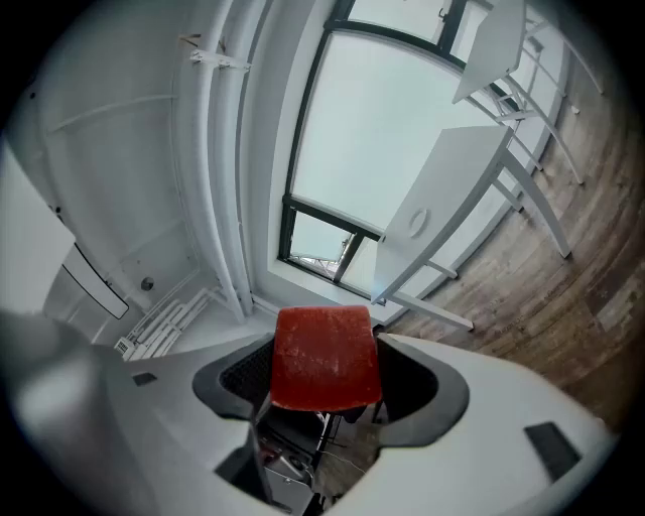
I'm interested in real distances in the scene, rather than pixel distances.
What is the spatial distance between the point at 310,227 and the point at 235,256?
0.859m

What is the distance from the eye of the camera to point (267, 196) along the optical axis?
3.878ft

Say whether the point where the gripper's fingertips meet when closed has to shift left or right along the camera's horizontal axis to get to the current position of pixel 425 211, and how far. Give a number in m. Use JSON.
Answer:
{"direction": "right", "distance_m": 0.406}

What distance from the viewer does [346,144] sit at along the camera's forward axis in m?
1.031

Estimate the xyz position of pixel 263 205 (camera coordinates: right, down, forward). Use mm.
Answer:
(-533, -461, 1252)

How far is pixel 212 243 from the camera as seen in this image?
1.021 meters

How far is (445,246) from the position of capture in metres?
1.148

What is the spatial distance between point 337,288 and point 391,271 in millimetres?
1288

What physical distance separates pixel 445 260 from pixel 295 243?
1.635 meters

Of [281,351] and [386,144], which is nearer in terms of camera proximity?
[281,351]

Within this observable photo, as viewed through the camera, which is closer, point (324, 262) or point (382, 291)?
point (382, 291)

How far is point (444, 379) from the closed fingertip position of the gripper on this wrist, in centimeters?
8.6

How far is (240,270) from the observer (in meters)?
1.525

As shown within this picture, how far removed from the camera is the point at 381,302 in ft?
6.223

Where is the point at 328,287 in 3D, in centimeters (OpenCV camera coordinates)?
(5.0, 38.0, 187.3)

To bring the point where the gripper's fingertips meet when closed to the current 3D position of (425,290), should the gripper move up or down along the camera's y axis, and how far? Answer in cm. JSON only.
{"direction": "down", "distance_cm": 25.9}

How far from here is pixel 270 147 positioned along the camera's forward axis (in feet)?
3.022

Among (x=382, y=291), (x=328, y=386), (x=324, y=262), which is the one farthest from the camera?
(x=324, y=262)

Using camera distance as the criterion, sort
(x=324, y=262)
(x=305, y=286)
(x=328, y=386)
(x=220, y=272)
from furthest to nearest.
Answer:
1. (x=324, y=262)
2. (x=305, y=286)
3. (x=220, y=272)
4. (x=328, y=386)

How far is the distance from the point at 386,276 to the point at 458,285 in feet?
2.561

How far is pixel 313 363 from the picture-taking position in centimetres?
8.5

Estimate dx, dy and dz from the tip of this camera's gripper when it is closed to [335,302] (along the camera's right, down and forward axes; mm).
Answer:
(140, 495, 1677)

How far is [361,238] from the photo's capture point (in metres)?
1.439

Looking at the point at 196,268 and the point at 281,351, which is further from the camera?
the point at 196,268

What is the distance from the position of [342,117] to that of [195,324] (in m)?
3.125

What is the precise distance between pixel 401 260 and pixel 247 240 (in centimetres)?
148.1

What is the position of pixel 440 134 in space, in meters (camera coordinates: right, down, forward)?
(0.600, -0.632, 0.536)
